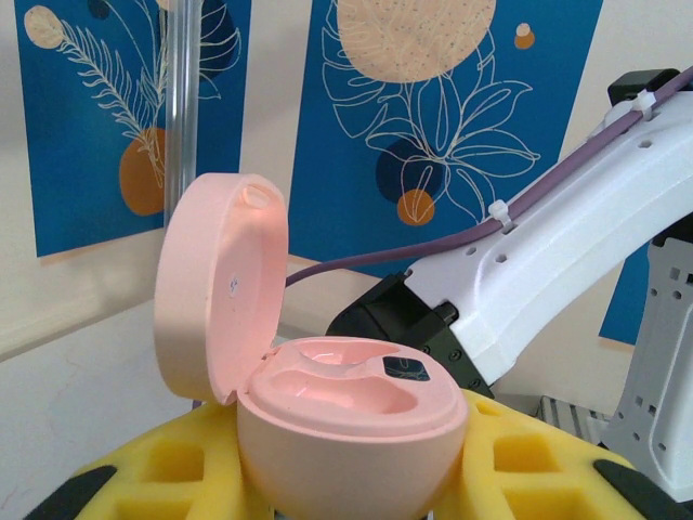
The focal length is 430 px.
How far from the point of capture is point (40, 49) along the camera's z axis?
55.3 centimetres

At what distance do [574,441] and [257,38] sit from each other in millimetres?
795

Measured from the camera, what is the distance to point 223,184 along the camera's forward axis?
0.218 feet

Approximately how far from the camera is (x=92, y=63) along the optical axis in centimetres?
62.3

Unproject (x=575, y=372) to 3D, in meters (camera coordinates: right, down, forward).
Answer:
(0.360, 0.178, 0.666)

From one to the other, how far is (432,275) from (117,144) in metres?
0.663

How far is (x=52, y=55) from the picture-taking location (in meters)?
0.569

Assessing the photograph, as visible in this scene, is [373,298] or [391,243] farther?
[391,243]

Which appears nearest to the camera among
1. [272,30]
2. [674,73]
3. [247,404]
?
[247,404]

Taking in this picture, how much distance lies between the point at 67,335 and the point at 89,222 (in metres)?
0.180

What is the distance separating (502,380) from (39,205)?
759 millimetres

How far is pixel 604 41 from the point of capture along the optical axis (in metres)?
0.559

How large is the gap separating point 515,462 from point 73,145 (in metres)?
0.732

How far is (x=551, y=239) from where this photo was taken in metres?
0.202

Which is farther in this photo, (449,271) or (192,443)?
(449,271)

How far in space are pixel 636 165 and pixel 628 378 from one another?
0.205 m

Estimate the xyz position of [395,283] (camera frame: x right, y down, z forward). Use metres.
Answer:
(0.027, 0.013, 0.237)

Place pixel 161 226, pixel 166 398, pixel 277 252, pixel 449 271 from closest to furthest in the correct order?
pixel 277 252
pixel 449 271
pixel 166 398
pixel 161 226

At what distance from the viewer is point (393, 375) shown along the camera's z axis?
7.5 centimetres

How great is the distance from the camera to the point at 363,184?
718 millimetres

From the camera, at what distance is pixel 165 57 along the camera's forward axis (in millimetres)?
746

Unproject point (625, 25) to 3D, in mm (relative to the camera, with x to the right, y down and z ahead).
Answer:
(362, -304, 548)

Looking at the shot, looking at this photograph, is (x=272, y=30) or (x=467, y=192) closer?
(x=467, y=192)
